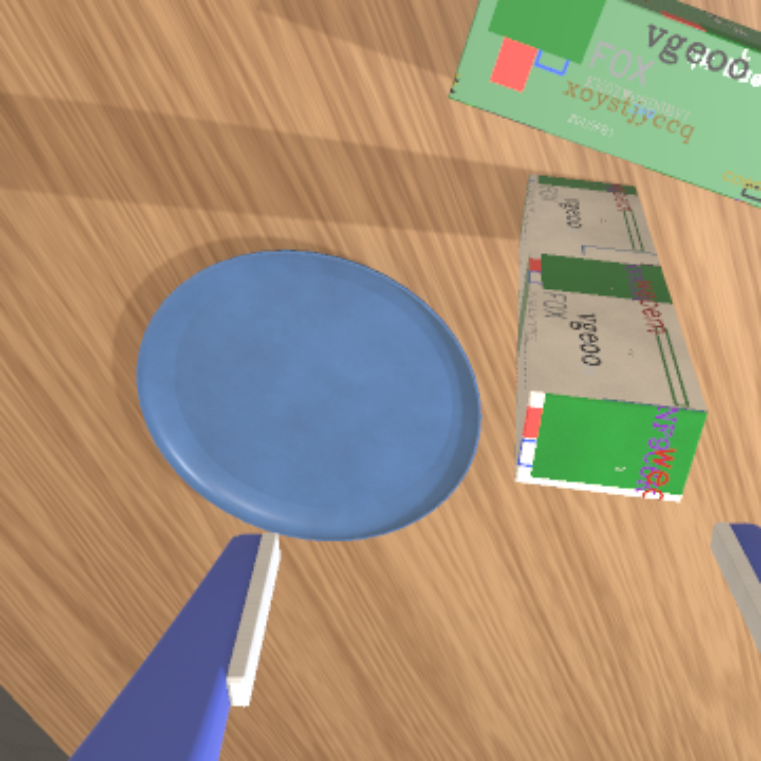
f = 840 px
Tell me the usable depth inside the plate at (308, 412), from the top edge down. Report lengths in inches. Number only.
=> 0.5
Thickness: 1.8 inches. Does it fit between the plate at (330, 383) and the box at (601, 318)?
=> Yes.
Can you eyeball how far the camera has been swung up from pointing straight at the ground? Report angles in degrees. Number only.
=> 33
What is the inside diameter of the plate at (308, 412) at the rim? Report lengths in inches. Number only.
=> 9.1
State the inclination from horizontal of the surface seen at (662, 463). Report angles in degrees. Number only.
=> 0
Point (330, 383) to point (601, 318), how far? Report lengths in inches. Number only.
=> 10.6
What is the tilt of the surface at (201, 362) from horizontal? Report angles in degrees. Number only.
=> 0
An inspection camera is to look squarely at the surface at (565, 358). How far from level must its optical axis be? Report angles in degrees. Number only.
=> 0
